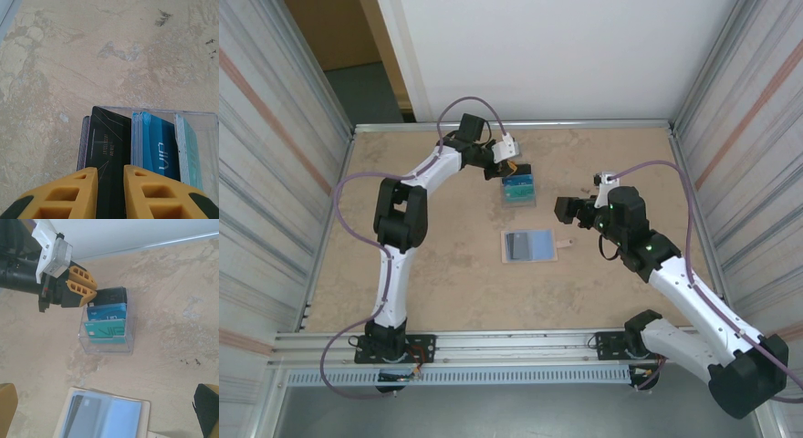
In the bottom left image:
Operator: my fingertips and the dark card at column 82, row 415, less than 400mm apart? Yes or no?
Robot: yes
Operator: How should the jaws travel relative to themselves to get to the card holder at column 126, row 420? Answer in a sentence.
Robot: In the end effector's own frame, reaching the card holder at column 126, row 420 takes a move of 32mm right, 190mm down and 121mm forward.
